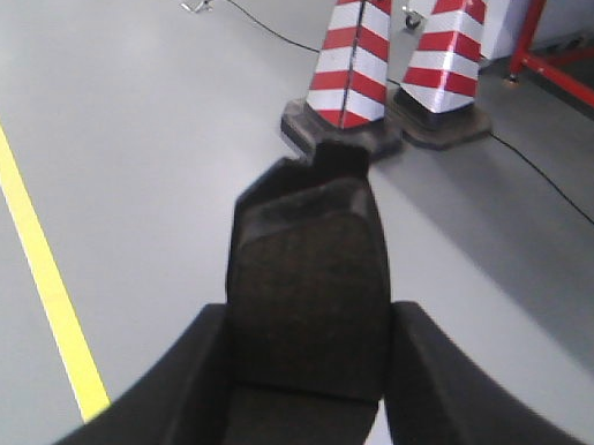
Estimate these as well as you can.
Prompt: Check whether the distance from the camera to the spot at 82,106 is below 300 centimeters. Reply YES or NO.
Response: YES

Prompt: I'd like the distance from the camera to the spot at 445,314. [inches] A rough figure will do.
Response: 57 inches

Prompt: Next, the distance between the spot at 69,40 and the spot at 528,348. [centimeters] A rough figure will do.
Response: 200 centimeters

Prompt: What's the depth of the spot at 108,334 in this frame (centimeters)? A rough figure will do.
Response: 130 centimeters

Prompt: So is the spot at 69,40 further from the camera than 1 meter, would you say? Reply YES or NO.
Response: YES

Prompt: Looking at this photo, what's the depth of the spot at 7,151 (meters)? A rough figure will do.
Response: 1.73 meters

